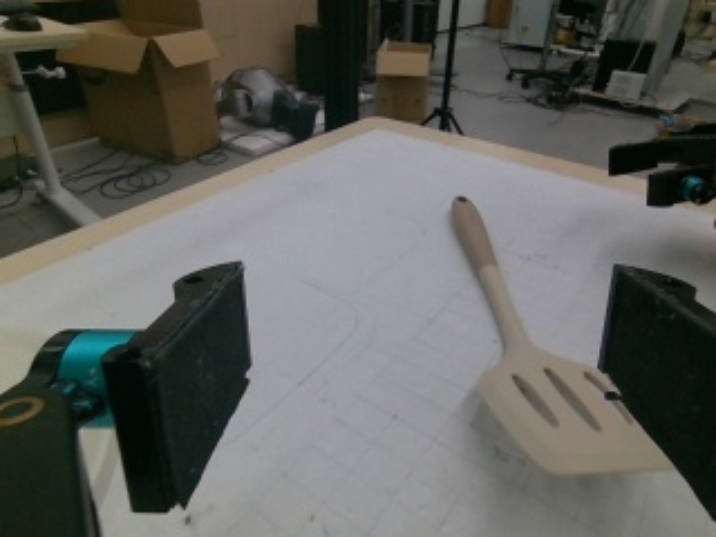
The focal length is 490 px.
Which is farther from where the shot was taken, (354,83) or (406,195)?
(354,83)

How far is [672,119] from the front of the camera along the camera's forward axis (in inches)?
107.04

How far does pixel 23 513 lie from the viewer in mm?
46

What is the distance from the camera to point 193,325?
0.078 meters

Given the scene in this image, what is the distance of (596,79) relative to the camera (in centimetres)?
311.6

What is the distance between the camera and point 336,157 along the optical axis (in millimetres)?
566

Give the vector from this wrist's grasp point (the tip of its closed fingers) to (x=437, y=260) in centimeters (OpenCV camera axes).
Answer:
(4.9, -1.4, 27.2)

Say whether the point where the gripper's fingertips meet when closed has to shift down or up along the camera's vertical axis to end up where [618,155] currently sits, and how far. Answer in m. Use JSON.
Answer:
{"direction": "up", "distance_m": 0.099}

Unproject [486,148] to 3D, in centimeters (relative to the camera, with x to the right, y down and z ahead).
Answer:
(17.5, -16.3, 65.2)

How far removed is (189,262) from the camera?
14.92 inches

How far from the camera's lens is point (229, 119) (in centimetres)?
253.3

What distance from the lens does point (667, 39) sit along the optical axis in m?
2.950

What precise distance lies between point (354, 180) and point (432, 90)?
2.968m

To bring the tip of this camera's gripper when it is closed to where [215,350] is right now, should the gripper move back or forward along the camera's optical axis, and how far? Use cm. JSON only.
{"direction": "back", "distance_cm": 2.7}

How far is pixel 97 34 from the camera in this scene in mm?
1973

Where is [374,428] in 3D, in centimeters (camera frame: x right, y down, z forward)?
(0.9, 8.3, 25.1)

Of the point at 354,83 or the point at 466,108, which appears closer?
the point at 354,83

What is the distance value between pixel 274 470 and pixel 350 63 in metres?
1.326

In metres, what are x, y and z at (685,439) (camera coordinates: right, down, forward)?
(0.053, 0.028, 0.075)

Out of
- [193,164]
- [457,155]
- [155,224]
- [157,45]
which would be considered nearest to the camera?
[155,224]

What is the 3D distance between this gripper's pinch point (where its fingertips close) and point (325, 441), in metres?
0.157

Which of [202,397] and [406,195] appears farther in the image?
[406,195]

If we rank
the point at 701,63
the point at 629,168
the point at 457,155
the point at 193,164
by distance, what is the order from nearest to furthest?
1. the point at 629,168
2. the point at 457,155
3. the point at 193,164
4. the point at 701,63

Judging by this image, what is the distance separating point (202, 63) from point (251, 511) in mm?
2250

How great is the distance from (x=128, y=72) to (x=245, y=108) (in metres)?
0.558

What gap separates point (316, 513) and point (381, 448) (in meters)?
0.045

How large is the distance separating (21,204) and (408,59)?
6.292 ft
